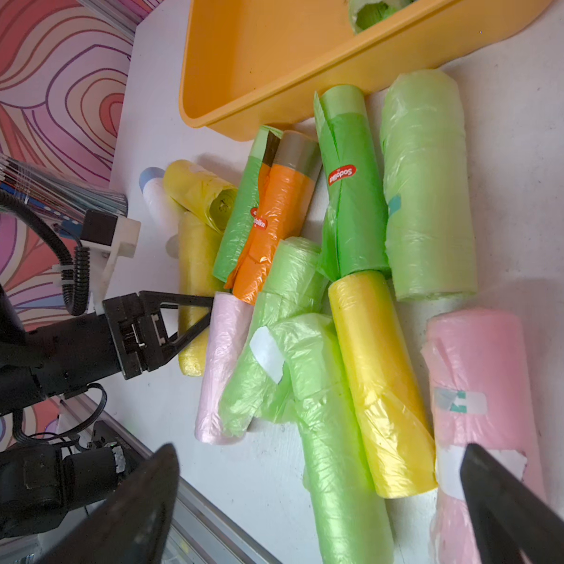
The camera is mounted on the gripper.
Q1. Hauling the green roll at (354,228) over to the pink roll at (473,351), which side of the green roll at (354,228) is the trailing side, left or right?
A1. left

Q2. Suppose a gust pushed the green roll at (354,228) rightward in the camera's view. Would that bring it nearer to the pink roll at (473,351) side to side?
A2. yes

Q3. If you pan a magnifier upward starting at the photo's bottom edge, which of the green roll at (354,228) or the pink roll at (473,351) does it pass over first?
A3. the pink roll

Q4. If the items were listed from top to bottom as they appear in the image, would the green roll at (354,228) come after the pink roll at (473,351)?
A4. no

